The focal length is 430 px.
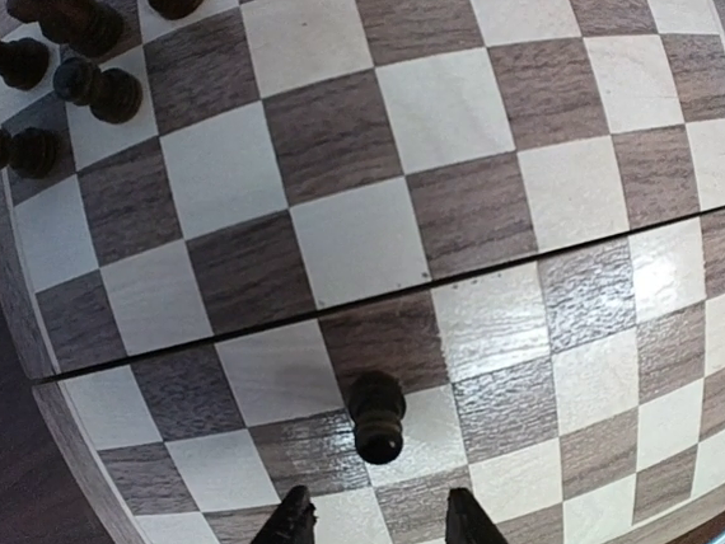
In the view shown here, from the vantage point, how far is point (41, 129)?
0.105 m

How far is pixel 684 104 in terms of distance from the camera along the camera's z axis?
0.101 meters

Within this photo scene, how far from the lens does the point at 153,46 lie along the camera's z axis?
0.102 m

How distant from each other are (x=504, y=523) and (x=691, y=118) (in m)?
0.148

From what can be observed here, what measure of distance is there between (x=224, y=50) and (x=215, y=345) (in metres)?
0.082

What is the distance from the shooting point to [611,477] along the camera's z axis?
0.122 m

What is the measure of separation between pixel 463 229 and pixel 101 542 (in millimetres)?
223

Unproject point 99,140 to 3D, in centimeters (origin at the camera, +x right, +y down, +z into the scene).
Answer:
(-7.7, -3.9, 10.6)

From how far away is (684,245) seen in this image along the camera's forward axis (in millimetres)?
108

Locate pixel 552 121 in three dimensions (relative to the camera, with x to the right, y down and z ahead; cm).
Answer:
(5.1, -4.1, 10.4)

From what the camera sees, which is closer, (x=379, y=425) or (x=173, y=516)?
(x=379, y=425)

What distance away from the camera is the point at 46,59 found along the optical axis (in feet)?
0.331

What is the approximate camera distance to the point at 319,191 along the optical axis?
0.108 meters

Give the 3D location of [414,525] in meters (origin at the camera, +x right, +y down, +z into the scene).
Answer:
(0.017, 0.084, 0.125)

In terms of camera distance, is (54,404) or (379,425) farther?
(54,404)

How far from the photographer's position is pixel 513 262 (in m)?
0.110

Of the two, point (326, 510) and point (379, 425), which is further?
point (326, 510)

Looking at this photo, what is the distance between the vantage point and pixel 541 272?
0.110 meters

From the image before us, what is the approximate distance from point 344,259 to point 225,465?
0.248ft

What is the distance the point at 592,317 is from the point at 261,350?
0.312ft

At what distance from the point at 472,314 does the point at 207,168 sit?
0.081 meters
